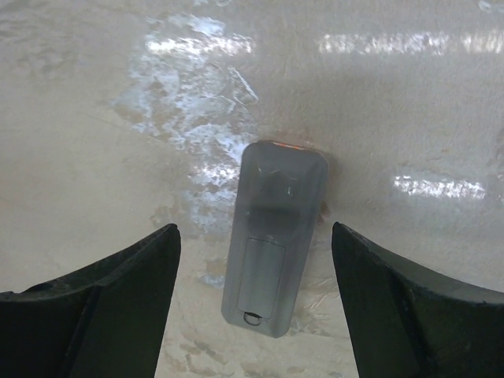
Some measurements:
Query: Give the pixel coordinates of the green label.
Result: No green label in view.
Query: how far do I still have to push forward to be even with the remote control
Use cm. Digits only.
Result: 1.5
